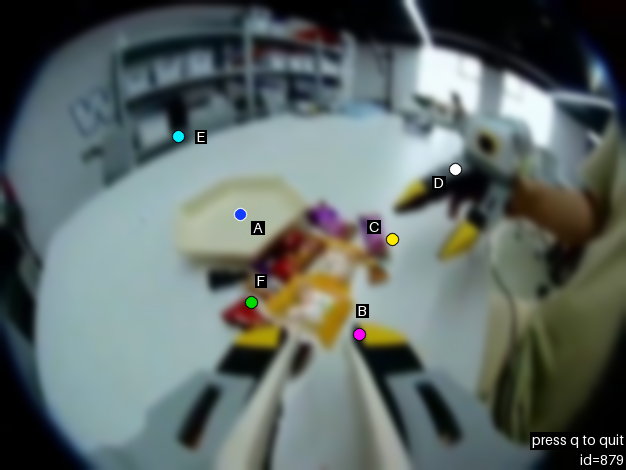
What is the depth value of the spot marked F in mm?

201 millimeters

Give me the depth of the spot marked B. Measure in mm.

94 millimeters

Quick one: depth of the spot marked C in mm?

286 millimeters

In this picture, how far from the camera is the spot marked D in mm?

208 millimeters

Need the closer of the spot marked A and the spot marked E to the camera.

The spot marked A

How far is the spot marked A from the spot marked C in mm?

244 millimeters

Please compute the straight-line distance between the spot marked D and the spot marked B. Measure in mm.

232 millimeters

